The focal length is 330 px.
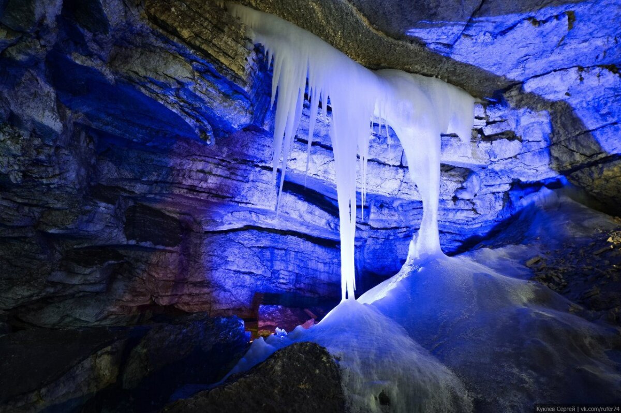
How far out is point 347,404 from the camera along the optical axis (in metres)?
4.04

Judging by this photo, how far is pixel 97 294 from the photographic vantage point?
904 centimetres

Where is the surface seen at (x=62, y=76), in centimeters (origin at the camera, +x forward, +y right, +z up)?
(581, -441, 231)

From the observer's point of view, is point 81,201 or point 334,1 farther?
point 81,201

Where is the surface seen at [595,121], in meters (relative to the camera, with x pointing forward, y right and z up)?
(8.62, 7.53, 2.26)

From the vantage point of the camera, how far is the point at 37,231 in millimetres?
7484

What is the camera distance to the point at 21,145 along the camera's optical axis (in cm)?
600

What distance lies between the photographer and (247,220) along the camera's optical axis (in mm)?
10719

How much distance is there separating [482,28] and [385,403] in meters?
7.44

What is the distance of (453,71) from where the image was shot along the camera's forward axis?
8.45 m

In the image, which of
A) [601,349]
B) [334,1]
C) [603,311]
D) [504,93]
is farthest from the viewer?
[504,93]

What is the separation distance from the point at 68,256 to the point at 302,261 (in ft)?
22.6

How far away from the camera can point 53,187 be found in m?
7.03

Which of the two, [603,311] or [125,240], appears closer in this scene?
[603,311]

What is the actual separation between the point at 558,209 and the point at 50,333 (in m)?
12.9

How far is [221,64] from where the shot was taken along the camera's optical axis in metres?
6.12

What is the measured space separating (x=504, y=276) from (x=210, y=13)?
26.0ft

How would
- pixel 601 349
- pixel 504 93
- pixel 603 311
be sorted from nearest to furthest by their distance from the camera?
pixel 601 349 → pixel 603 311 → pixel 504 93

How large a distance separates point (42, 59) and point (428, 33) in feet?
23.9

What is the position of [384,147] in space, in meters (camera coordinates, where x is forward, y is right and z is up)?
(9.88, 2.25, 1.80)

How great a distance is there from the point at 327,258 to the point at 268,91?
6626 millimetres

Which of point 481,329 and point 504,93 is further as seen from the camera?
point 504,93

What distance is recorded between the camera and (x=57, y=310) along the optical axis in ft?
27.6
